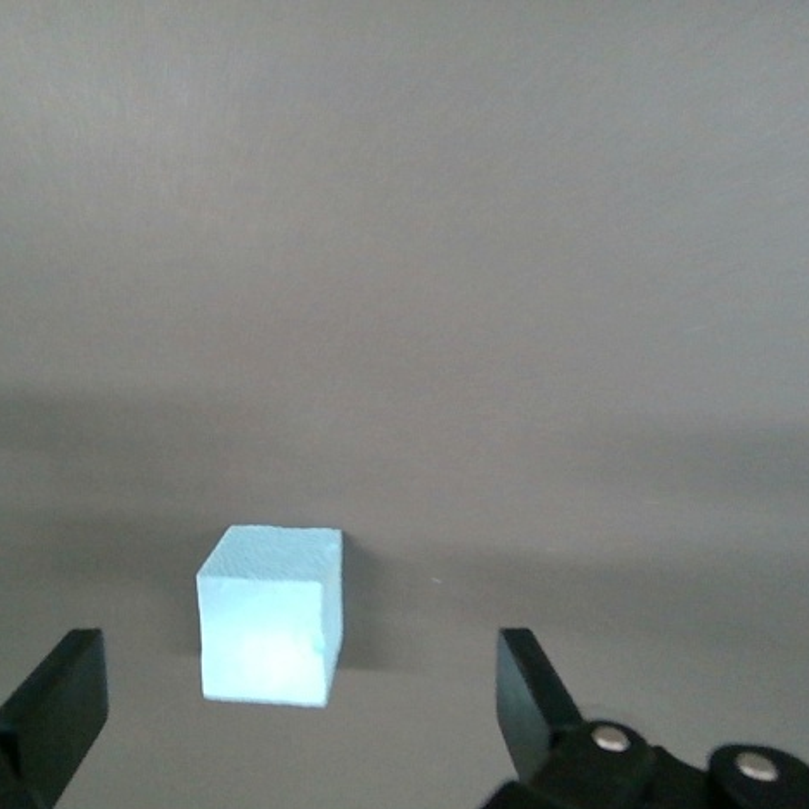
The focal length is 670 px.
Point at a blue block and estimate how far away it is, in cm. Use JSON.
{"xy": [269, 614], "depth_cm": 28.9}
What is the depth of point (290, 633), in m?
0.290
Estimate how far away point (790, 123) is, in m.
0.281
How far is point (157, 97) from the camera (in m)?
0.307
